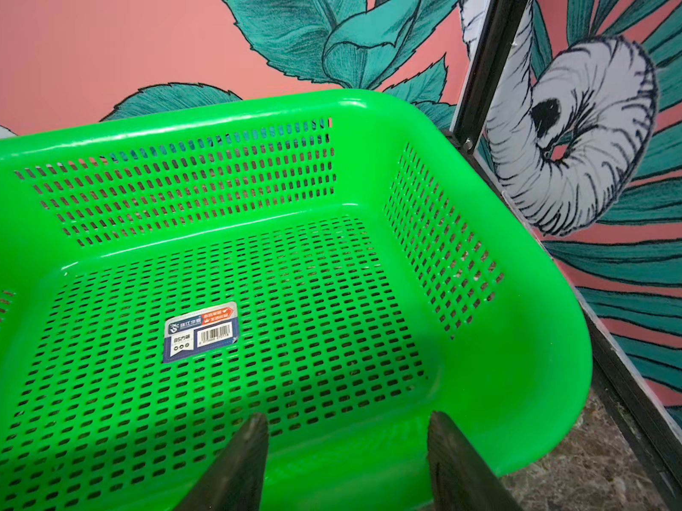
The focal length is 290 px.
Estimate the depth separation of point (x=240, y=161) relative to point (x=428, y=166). 4.1cm.
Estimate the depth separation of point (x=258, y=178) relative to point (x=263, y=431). 16.6cm.
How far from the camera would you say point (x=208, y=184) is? 24.8cm.
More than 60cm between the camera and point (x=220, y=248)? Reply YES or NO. NO.
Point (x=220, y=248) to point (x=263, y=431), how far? 20.3cm.
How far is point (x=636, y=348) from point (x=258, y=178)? 36.2cm.
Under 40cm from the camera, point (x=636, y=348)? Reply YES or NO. YES.
